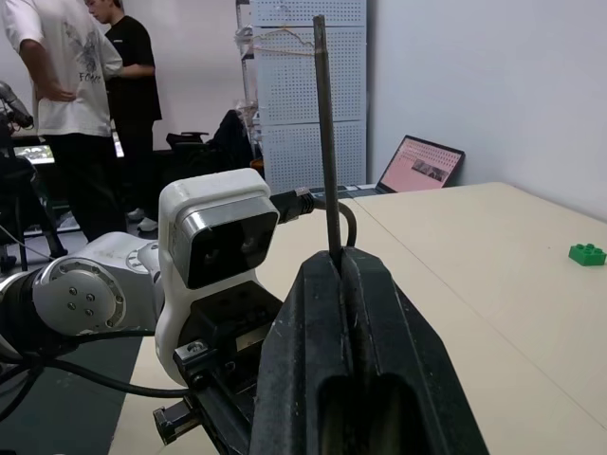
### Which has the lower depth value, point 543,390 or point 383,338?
Point 383,338.

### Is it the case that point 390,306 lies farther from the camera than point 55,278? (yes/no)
No.

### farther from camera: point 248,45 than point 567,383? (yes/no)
Yes.

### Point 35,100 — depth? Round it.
115 centimetres.

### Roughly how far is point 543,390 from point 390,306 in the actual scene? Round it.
34 centimetres.

